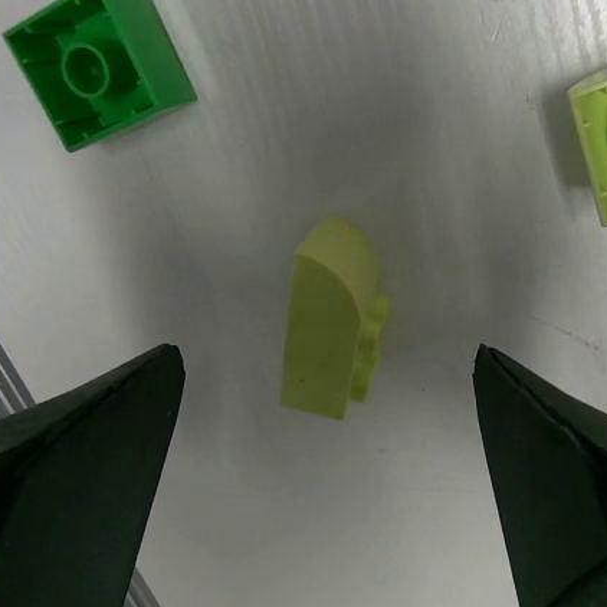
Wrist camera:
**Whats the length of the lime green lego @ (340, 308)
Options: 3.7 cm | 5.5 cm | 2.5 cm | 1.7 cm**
5.5 cm

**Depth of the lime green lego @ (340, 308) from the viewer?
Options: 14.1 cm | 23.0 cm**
14.1 cm

